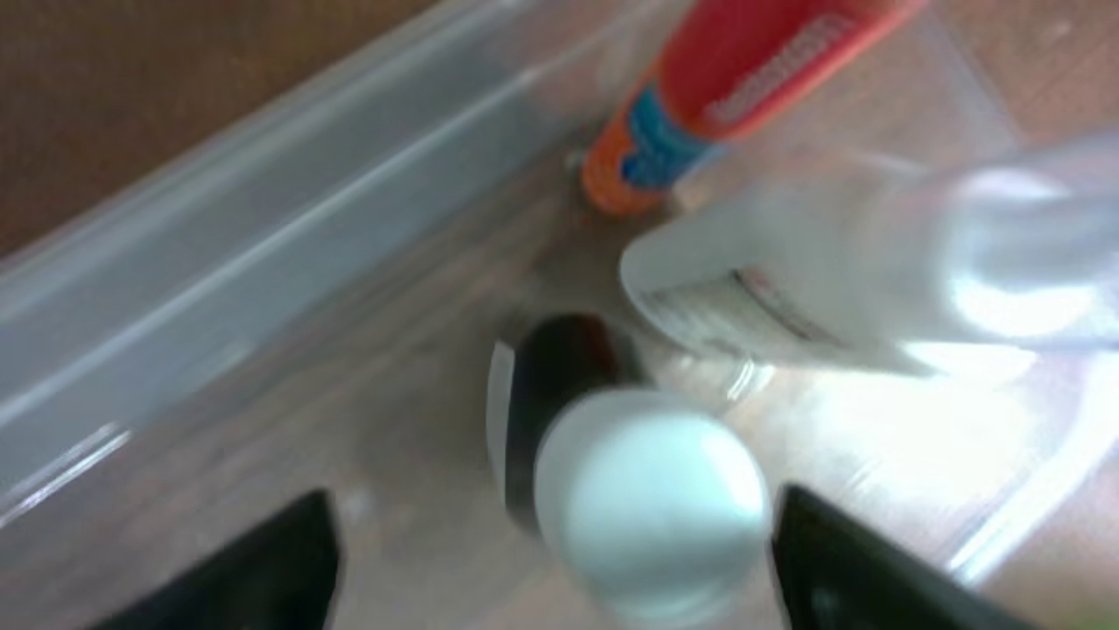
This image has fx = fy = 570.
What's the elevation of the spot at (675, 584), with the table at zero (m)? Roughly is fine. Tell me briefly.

Relative to the table, the height of the spot at (675, 584) is 0.12 meters.

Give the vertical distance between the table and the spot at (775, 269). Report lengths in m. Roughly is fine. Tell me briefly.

Measured up from the table, the spot at (775, 269) is at 0.09 meters.

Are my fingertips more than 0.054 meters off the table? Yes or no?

yes

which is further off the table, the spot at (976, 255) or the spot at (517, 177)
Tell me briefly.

Of the spot at (976, 255) and the spot at (517, 177), the spot at (976, 255) is higher.

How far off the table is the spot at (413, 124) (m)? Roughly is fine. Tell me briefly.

Measured up from the table, the spot at (413, 124) is at 0.00 meters.

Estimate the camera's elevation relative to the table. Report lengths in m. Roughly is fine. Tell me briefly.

The camera is 0.19 meters above the table.

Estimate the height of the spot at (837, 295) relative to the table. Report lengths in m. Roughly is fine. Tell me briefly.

The spot at (837, 295) is 0.11 meters above the table.

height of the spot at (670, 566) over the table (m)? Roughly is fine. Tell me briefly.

The spot at (670, 566) is 0.12 meters above the table.

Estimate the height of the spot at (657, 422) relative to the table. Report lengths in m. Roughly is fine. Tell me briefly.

Measured up from the table, the spot at (657, 422) is at 0.12 meters.

